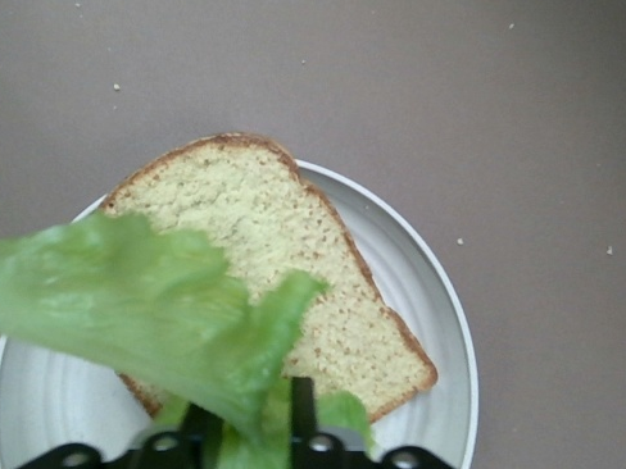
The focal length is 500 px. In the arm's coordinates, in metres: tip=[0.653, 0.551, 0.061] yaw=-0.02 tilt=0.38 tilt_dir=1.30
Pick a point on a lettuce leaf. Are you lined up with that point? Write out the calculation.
Lettuce leaf: pixel (132, 299)
Going straight down, the gripper lands at: (259, 408)
Error right in the image ≈ -0.036 m
Error up in the image ≈ 0.032 m
Image right, in the arm's axes = (cos(yaw), sin(yaw)) = (cos(-0.02), sin(-0.02)) = (1.000, -0.020)
Image up, in the arm's axes = (-sin(yaw), cos(yaw)) = (0.020, 1.000)
Move = error right × image right + error up × image up = -0.036 × (1.000, -0.020) + 0.032 × (0.020, 1.000) = (-0.035, 0.033) m
New position = tip + move = (0.653, 0.551) + (-0.035, 0.033) = (0.618, 0.584) m
Distance to move = √((-0.035)² + 0.033²) = 0.048 m
Lined up (within 0.02 m)? 0.048 ≥ 0.02, so no
